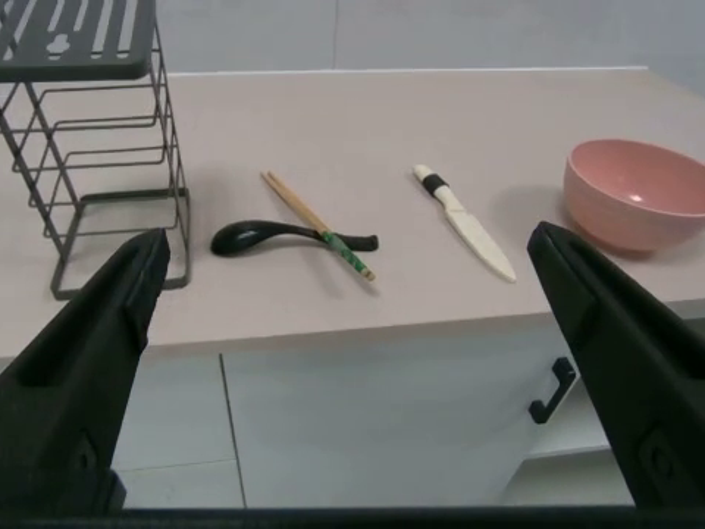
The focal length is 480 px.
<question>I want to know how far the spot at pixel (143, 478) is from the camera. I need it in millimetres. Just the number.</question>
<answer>542</answer>
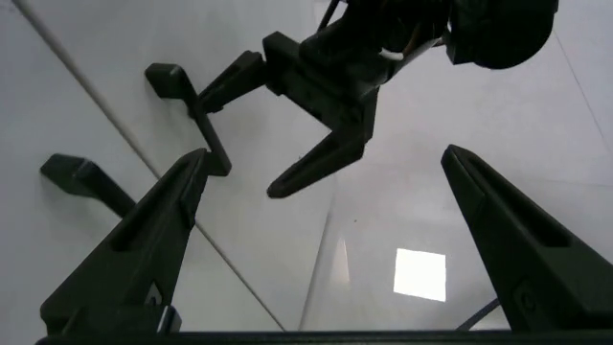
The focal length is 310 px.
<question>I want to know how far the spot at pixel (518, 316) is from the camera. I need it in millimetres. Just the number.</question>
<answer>86</answer>
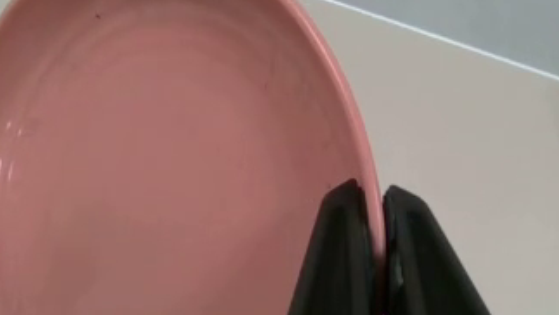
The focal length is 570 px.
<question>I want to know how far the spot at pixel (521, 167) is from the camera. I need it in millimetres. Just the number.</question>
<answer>497</answer>
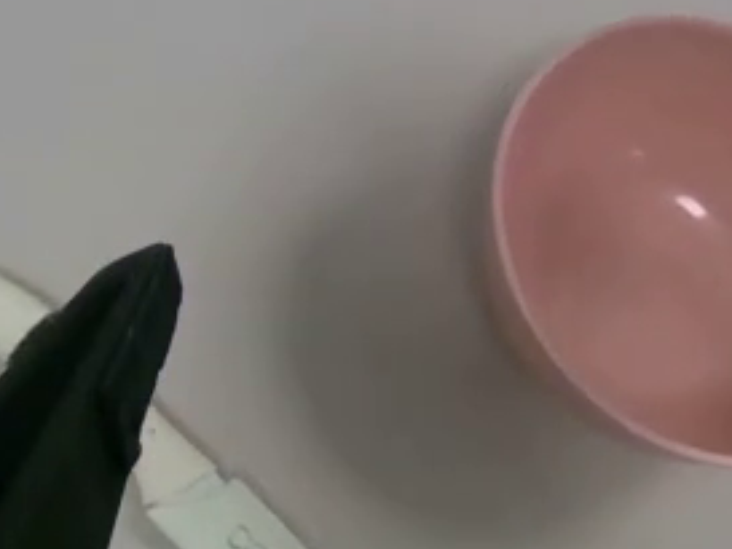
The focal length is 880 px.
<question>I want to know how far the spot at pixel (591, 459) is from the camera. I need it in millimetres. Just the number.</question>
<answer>307</answer>
